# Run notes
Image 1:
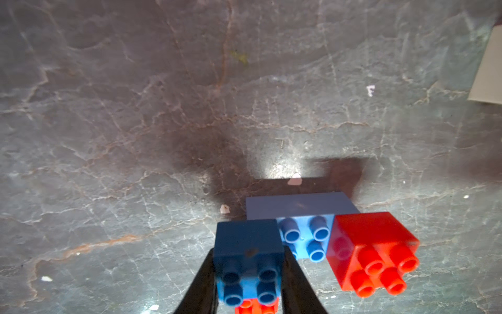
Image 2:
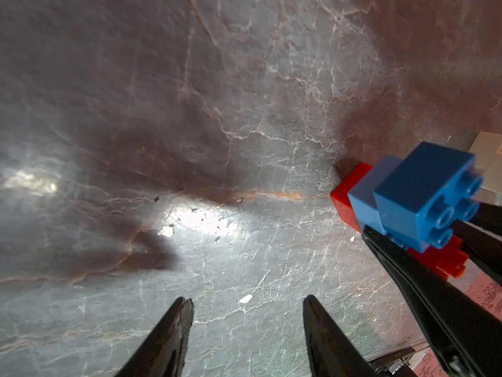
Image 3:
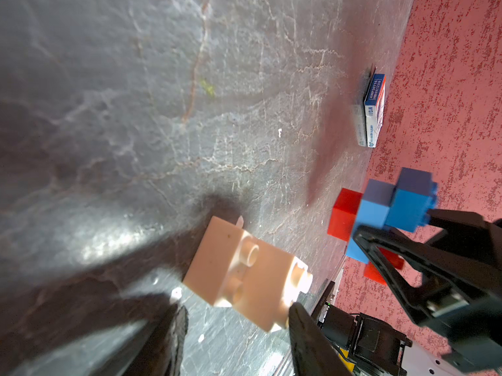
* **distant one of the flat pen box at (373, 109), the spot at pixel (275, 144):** the flat pen box at (373, 109)
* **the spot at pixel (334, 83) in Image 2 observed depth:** 11.0 centimetres
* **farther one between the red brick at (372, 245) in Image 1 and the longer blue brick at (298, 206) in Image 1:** the longer blue brick
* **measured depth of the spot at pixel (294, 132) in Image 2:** 11.1 centimetres
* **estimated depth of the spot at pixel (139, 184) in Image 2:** 8.5 centimetres
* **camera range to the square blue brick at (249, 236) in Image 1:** 8.6 centimetres
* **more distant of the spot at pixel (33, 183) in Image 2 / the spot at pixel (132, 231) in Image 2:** the spot at pixel (132, 231) in Image 2
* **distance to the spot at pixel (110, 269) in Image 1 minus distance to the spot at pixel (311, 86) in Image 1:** 4.1 centimetres
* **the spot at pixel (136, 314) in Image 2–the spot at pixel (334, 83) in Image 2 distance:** 15.1 centimetres
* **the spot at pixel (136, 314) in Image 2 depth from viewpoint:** 10.9 centimetres
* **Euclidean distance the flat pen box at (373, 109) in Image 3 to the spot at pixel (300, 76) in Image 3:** 26.7 centimetres
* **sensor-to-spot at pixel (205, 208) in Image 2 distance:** 10.4 centimetres
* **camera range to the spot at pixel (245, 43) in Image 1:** 7.9 centimetres
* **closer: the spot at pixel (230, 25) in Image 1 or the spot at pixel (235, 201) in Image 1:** the spot at pixel (230, 25) in Image 1
